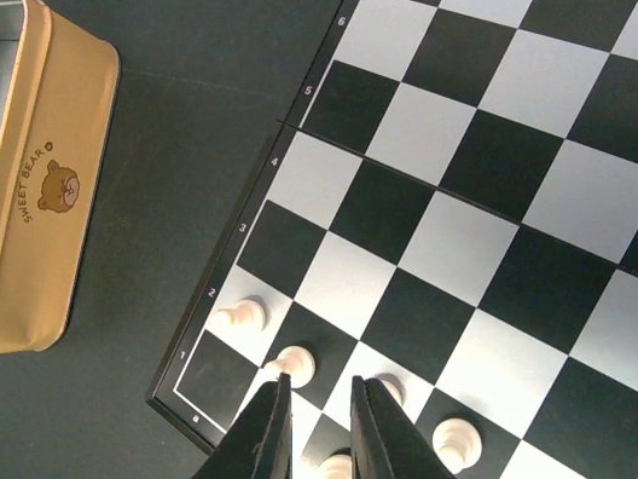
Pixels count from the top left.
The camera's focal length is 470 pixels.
[request] Estimate the true distance between the gold tin at (47,178) and the board at (505,166). Measure in centimetres. Answer in JSON.
[reply] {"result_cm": 21.3}
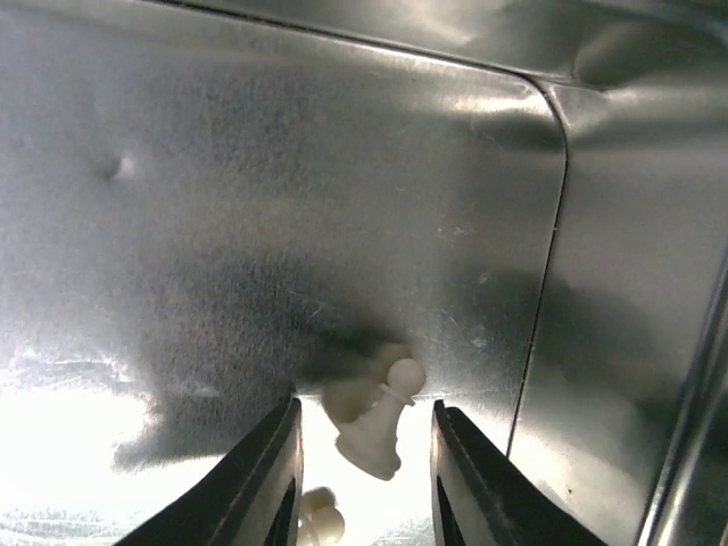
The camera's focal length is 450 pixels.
[request] Estimate the true distance between the tilted white pawn at (381,430) and point (185,173). Measure in centimetres. Answer in JSON.
[reply] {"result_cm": 6.8}
